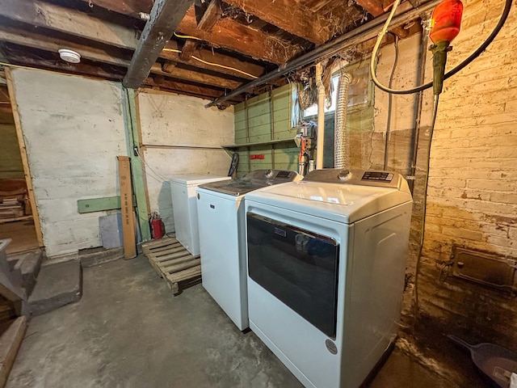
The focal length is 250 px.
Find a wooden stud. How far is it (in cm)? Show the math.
Position in the image: (23, 154)
Edge pixels: (7, 67), (41, 245)
Size in pixels = √((41 - 7)² + (245 - 67)²) = 181 px
Actual size ≈ 187.0 cm
Depth = focal length · actual size / size in pixels = 250 · 187.0 / 181 = 258.3 cm
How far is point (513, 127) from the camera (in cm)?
153.0
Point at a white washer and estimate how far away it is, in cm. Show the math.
Position in the image: (229, 238)
Edge pixels: (220, 305), (239, 179)
Size in pixels = √((239 - 220)² + (305 - 179)²) = 127 px
Actual size ≈ 98.2 cm
Depth = focal length · actual size / size in pixels = 250 · 98.2 / 127 = 193.3 cm
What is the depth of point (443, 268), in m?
1.840
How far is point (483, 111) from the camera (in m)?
1.620
